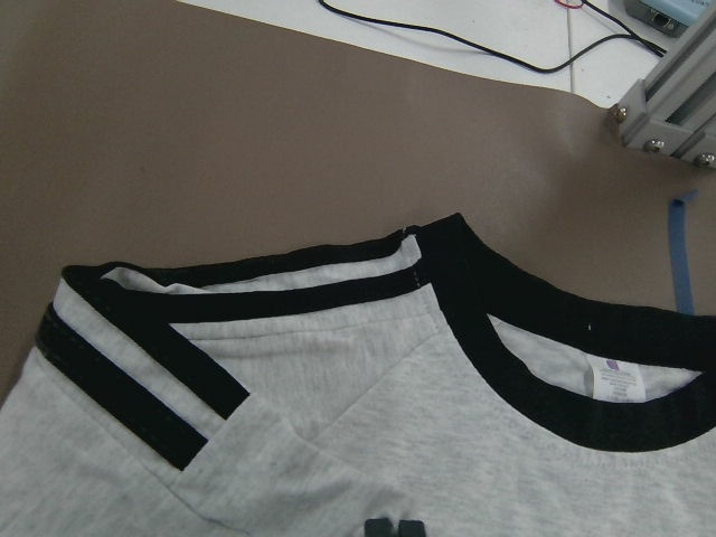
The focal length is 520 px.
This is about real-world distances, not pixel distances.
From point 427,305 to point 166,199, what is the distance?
0.13 metres

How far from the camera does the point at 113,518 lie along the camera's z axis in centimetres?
17.7

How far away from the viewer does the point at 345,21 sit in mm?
468

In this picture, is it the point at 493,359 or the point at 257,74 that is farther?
the point at 257,74

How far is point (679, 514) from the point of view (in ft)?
0.71

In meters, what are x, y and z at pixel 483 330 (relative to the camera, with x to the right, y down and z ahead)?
(0.056, 0.027, 0.234)

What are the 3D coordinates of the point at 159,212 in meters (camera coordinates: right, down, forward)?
(-0.091, -0.027, 0.237)

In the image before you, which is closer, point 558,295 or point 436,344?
point 436,344

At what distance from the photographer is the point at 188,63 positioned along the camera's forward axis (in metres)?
0.28

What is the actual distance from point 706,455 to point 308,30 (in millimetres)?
419

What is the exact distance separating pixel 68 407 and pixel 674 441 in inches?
9.86

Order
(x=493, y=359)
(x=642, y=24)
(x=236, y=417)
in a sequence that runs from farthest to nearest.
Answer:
1. (x=642, y=24)
2. (x=493, y=359)
3. (x=236, y=417)

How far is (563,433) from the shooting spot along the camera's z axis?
0.22 meters

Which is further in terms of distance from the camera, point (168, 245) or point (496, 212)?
point (496, 212)

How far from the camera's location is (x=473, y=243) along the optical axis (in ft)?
0.81

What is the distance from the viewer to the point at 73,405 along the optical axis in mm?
191

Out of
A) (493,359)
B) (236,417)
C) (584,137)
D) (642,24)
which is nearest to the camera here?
(236,417)

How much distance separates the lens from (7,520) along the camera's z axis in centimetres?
17.1

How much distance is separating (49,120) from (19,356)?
117 millimetres

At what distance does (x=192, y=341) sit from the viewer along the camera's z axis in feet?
0.70

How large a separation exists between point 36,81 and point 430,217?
207mm

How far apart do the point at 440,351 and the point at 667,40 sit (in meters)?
0.51

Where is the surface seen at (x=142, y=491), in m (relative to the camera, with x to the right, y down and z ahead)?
(-0.076, 0.077, 0.182)
